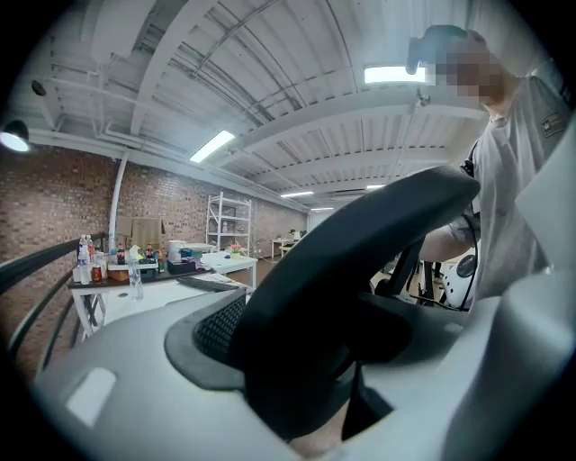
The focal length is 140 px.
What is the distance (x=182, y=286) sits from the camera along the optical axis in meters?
0.689

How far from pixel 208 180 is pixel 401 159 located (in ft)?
15.160

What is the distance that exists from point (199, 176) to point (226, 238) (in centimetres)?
181.6

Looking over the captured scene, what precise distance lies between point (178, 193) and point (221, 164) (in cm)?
118.7

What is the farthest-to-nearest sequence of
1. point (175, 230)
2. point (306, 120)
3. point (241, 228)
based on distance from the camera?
point (241, 228) > point (175, 230) > point (306, 120)

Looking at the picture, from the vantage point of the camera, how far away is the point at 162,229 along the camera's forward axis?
99.9 cm

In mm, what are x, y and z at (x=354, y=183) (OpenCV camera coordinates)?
(2205, -1537, 4229)

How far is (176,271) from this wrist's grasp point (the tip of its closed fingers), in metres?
1.231

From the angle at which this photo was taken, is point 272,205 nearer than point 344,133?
No

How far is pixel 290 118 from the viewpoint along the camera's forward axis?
1730mm

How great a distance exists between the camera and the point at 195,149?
2.507 meters

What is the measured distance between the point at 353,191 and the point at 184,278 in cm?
512.1

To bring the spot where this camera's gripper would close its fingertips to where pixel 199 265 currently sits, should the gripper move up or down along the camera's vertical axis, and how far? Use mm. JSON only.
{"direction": "down", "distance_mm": 283}

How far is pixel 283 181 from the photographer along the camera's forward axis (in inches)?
175.82

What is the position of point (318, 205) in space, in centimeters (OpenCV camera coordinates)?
(111.2, -87.3, 509.8)

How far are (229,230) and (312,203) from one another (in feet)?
10.388

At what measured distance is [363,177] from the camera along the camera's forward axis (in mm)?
4015

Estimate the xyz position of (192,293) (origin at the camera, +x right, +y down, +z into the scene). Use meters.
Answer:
(-0.555, 0.371, 0.638)

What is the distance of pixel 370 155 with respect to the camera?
8.420 feet

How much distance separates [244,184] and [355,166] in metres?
3.207

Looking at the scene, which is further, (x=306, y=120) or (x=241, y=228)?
(x=241, y=228)

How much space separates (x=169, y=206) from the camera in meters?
2.334

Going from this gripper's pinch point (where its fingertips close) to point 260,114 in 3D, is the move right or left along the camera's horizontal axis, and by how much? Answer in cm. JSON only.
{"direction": "left", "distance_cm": 46.1}

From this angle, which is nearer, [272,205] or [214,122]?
[214,122]

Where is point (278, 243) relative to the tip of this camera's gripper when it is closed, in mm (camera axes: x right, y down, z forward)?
(-475, 615, 5832)

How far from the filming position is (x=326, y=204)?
4.917 metres

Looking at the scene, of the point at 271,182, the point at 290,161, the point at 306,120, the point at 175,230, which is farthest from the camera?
the point at 271,182
